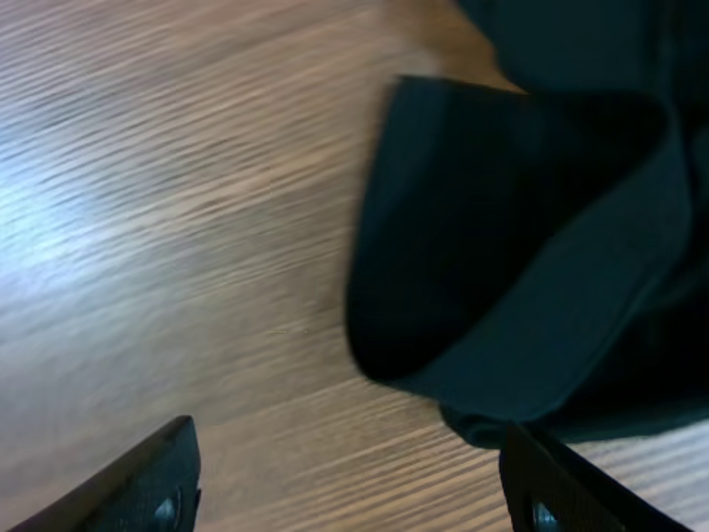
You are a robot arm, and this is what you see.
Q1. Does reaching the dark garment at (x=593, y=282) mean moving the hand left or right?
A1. right

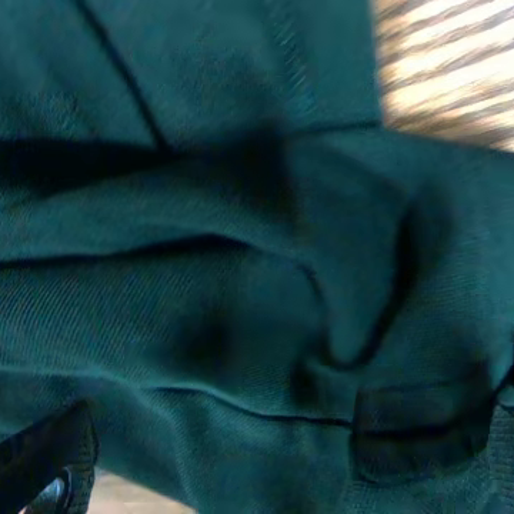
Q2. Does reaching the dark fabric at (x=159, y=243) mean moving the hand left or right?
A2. left

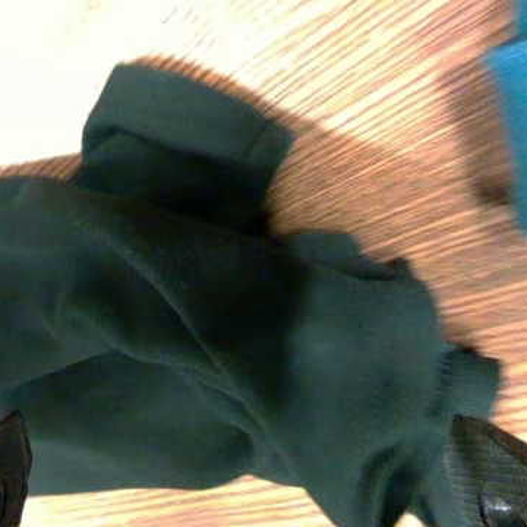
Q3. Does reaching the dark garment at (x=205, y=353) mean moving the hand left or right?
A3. left

